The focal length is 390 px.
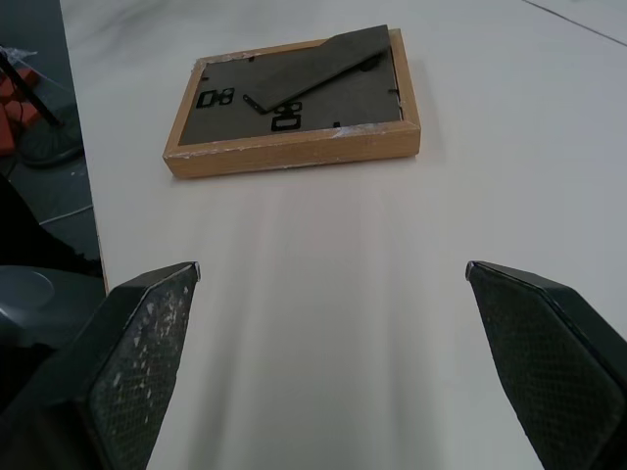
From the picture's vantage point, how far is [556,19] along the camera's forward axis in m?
0.287

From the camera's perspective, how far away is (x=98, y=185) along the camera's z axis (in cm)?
26.6

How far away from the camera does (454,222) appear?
0.204m

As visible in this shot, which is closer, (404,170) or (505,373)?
(505,373)

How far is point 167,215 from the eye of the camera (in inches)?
9.47

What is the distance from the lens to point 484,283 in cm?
9.5

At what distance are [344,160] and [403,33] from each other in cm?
14.7

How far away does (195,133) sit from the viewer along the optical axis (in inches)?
9.72

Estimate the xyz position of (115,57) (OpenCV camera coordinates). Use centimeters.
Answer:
(-18.6, -17.1, 36.9)

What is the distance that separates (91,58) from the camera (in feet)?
1.230

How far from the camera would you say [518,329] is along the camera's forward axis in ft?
0.260

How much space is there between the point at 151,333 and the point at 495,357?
0.251 feet

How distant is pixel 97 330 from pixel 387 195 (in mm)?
181

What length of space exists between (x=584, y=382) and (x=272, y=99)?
8.94 inches

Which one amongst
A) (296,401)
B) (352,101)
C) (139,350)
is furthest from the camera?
(352,101)

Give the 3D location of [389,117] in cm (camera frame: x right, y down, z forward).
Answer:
(4.7, -6.7, 22.3)

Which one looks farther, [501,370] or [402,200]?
[402,200]

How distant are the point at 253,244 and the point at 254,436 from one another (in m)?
0.097

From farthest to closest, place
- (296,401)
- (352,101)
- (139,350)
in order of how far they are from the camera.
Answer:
(352,101)
(296,401)
(139,350)

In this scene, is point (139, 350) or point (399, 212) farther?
point (399, 212)

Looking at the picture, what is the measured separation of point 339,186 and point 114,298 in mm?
172

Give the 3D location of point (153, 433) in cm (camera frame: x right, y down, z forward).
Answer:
(-2.9, 3.7, 7.1)

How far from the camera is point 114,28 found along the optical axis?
403mm
